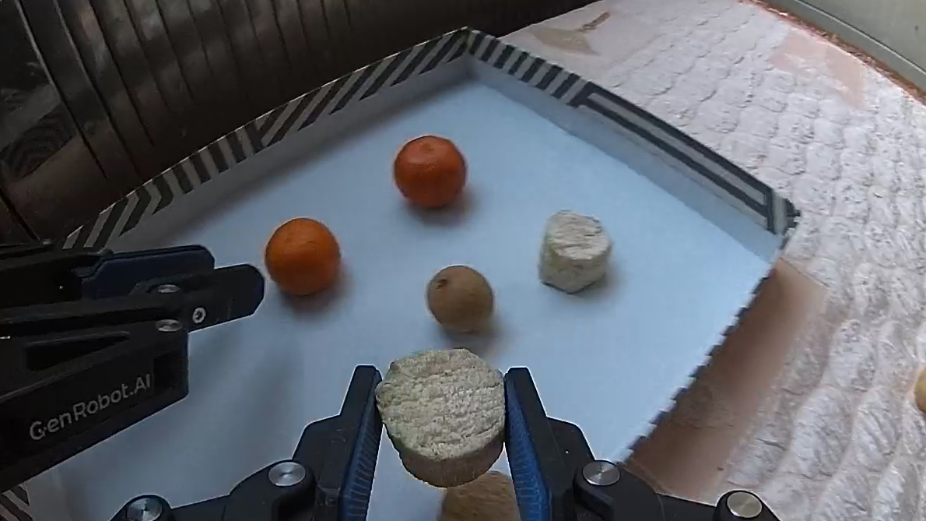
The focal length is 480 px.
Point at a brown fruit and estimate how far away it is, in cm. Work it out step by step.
Pixel: (461, 297)
Edge pixels: (426, 299), (493, 299)
Apparent size = 493 - 426 = 67 px
Actual size: about 2.4 cm
Depth = focal length * actual size / apparent size = 480 * 2.4 / 67 = 17.2 cm
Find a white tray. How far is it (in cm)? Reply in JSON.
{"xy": [547, 142], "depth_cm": 25.2}
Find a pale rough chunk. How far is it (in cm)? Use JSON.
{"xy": [573, 258], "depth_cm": 17.7}
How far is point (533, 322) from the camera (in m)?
0.18
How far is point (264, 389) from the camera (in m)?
0.17
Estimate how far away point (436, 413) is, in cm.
10.7
